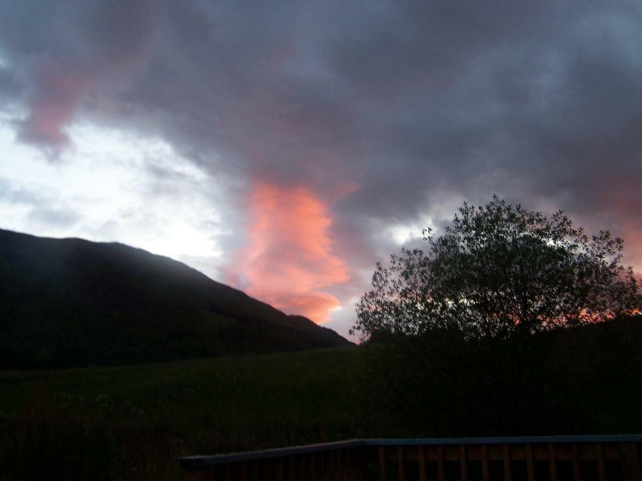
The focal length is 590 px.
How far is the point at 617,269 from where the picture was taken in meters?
11.0

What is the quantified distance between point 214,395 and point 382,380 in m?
21.1

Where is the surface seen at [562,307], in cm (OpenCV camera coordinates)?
(442, 123, 1074)

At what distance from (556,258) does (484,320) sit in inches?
69.7

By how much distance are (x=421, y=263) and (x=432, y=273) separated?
50cm

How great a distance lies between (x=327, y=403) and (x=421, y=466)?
2183 cm

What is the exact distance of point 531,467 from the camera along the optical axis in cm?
510

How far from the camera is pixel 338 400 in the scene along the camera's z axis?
26594 mm

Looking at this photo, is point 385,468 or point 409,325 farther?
point 409,325

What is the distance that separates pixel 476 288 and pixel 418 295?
1.24 m

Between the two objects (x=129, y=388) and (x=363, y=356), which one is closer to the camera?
(x=363, y=356)

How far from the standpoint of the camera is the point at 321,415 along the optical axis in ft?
76.1

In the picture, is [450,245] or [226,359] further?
[226,359]

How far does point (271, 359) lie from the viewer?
4428 cm

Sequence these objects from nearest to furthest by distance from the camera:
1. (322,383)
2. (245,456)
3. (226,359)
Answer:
(245,456)
(322,383)
(226,359)

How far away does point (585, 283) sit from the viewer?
35.7 feet

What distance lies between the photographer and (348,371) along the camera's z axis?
15.4 m

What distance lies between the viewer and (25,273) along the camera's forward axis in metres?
76.4

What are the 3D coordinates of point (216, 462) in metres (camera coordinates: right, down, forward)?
(-0.68, 1.45, 3.82)

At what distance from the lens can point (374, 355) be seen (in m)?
12.4

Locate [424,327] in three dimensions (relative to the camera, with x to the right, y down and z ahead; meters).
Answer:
(2.02, 1.71, 11.47)

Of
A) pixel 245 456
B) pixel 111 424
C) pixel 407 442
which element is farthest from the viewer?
pixel 111 424

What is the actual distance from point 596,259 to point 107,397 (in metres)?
25.1
